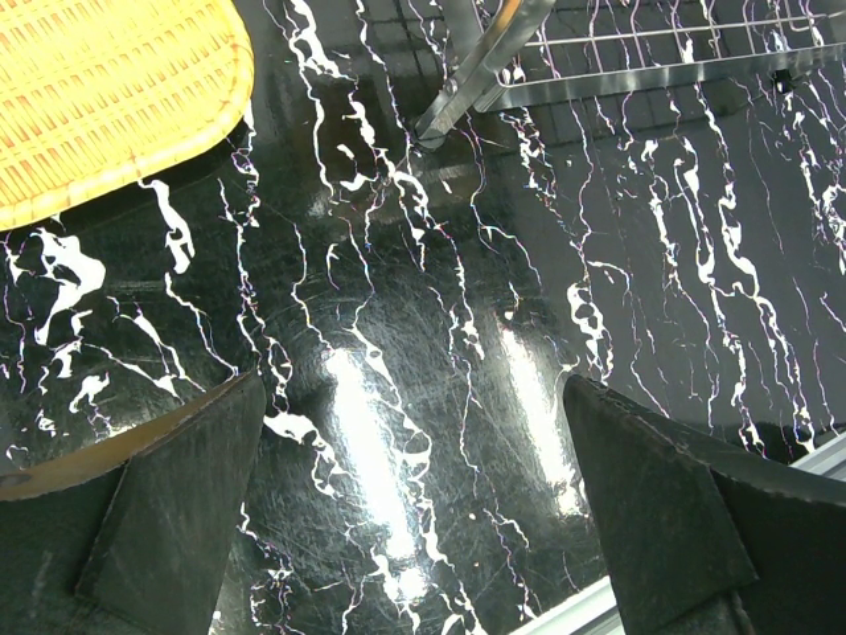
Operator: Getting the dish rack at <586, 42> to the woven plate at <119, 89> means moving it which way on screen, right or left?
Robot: left
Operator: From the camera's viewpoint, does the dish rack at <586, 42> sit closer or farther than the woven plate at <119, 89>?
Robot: farther
